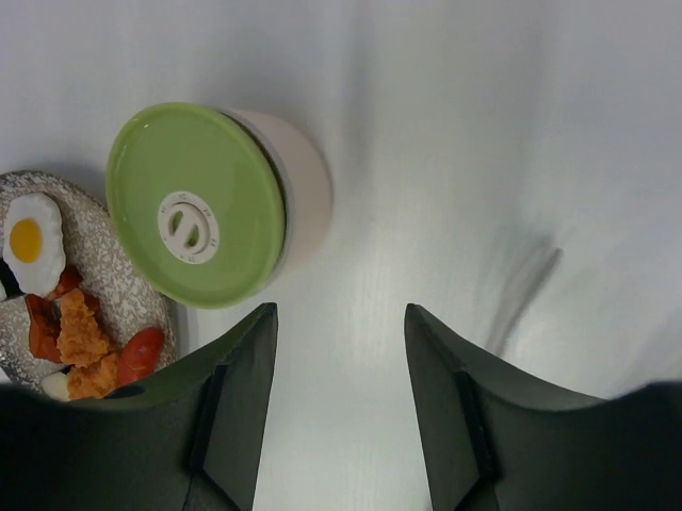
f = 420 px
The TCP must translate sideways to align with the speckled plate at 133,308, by 183 mm left.
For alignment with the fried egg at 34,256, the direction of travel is left.
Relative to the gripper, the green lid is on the left.
